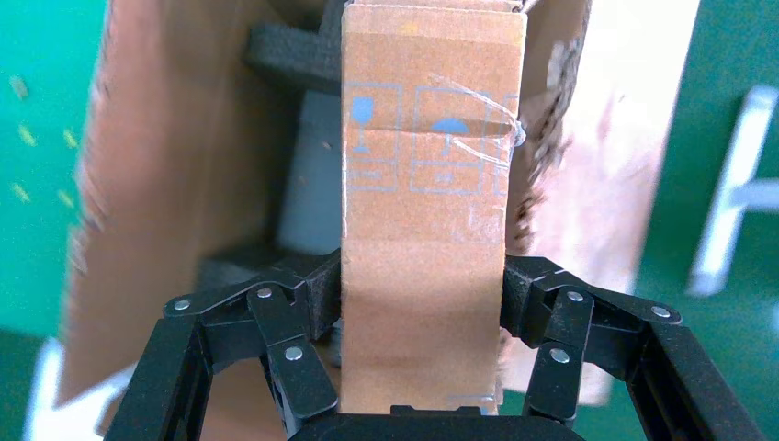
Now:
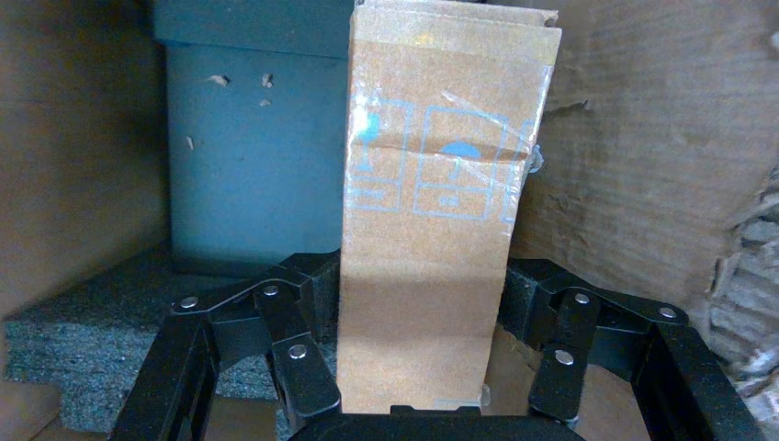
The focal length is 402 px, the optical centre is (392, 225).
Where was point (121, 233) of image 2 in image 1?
[252, 224]
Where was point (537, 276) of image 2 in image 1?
on the gripper
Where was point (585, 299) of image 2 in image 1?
on the gripper
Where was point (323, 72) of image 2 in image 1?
hidden
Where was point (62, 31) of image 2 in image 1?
[261, 113]
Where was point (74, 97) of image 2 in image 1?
[256, 146]
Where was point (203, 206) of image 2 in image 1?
[300, 217]
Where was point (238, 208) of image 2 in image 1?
[321, 222]
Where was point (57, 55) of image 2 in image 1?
[256, 124]
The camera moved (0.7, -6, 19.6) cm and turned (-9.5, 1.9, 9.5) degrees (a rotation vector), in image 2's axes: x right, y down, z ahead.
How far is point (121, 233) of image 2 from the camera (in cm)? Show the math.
Match in image 1: (252, 224)
Lens distortion: small
Without the rotation = (252, 224) rotated by (9.5, -1.9, -9.5) degrees = (232, 182)
Parallax in x = 232 - 121 = 111 px
Pixels from centre = 232 - 392 = -160 px
Depth = (focal length * move right - pixels from centre * move ahead) / parallax = (402 * 0.7 - (-160) * 19.6) / 111 = (281.4 - (-3136)) / 111 = 3417.4 / 111 = 30.8 cm
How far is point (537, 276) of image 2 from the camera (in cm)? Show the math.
Match in image 1: it moves with the camera, so can't triangulate
Depth by eye: about 12.5 cm
